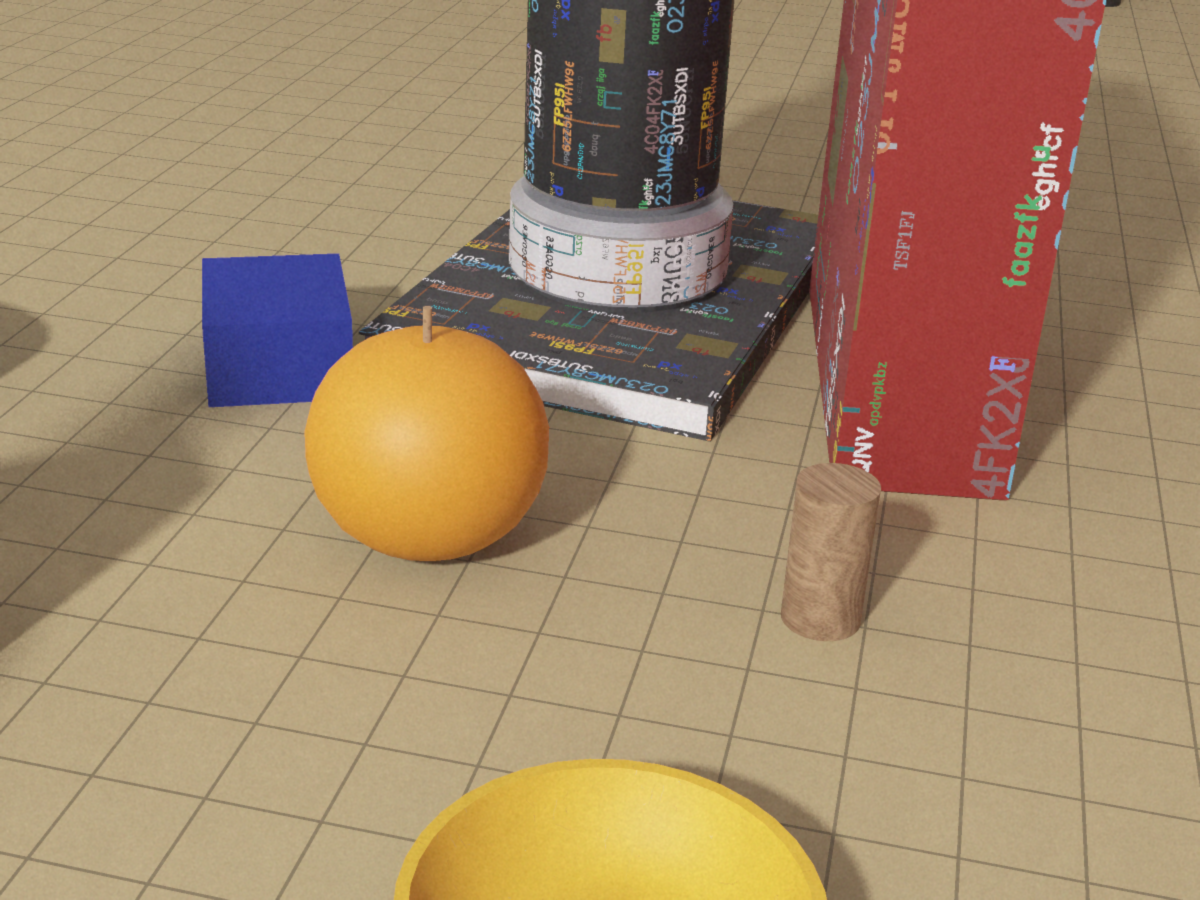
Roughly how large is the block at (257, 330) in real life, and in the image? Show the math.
Actual size ≈ 4.8 cm
Opposite edges: (203, 333), (351, 326)
Size in pixels = √((351 - 203)² + (333 - 326)²) = 148 px
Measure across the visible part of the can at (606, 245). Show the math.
Actual size ≈ 8.2 cm
Opposite edges: (509, 242), (728, 250)
Size in pixels = √((728 - 509)² + (250 - 242)²) = 219 px
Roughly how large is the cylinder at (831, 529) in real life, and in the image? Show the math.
Actual size ≈ 4.9 cm
Opposite edges: (816, 639), (841, 464)
Size in pixels = √((841 - 816)² + (639 - 464)²) = 177 px
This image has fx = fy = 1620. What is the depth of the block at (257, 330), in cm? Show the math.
Distance from the camera = focal length · actual size / size in pixels = 1620 · 4.8 / 148 = 52.5 cm
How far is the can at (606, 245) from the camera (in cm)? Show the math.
Distance from the camera = focal length · actual size / size in pixels = 1620 · 8.2 / 219 = 60.7 cm
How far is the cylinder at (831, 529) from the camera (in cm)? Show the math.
Distance from the camera = focal length · actual size / size in pixels = 1620 · 4.9 / 177 = 44.8 cm
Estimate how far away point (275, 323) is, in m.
0.54
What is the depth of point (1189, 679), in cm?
43.9
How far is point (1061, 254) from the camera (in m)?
0.71
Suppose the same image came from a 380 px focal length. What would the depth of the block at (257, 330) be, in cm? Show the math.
Distance from the camera = focal length · actual size / size in pixels = 380 · 4.8 / 148 = 12.3 cm
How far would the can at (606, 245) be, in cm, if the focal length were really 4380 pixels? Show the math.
Distance from the camera = focal length · actual size / size in pixels = 4380 · 8.2 / 219 = 164.0 cm
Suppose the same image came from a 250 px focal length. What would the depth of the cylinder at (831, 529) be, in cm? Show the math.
Distance from the camera = focal length · actual size / size in pixels = 250 · 4.9 / 177 = 6.9 cm
